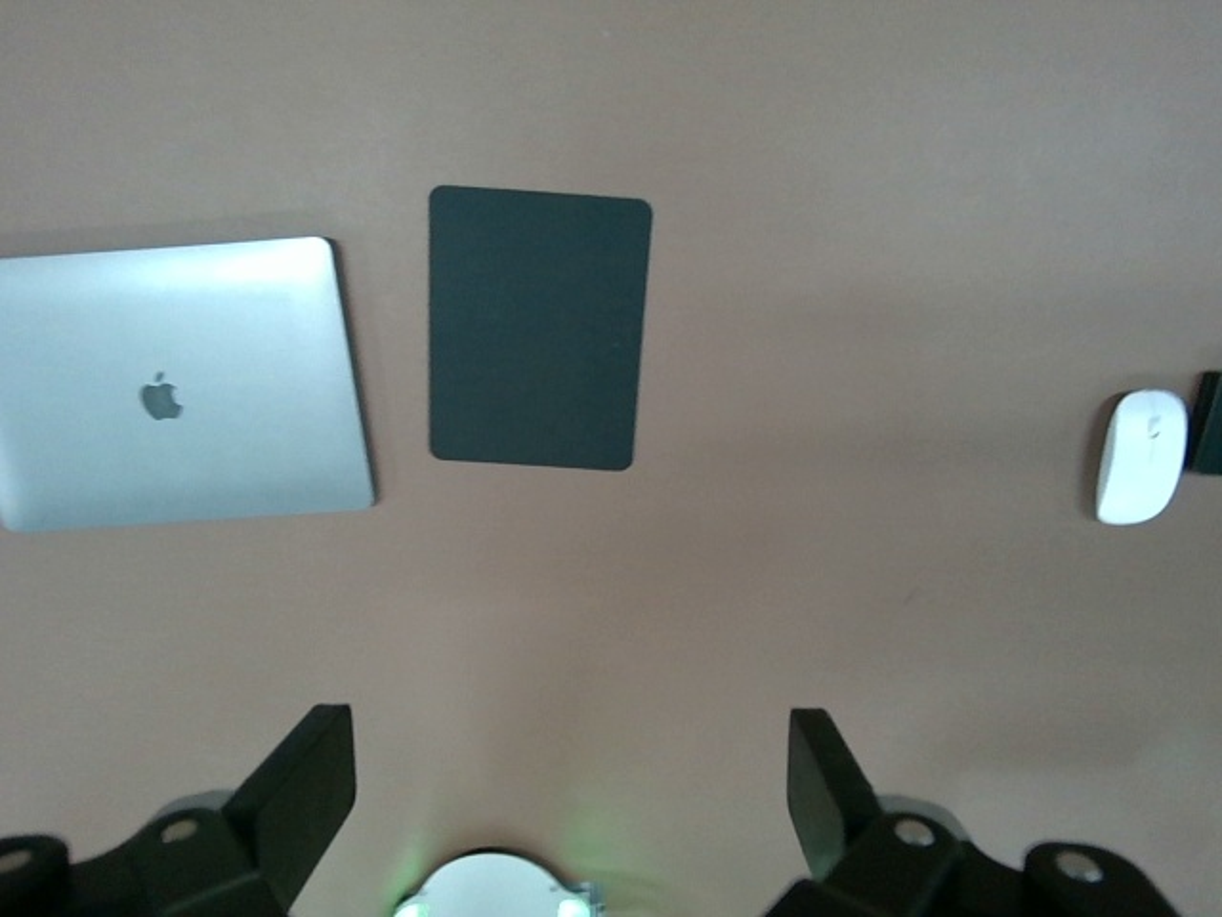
gripper opening for the white mouse:
6 centimeters.
the silver laptop range from camera:
57 centimeters.
the white mouse distance from lens:
58 centimeters.
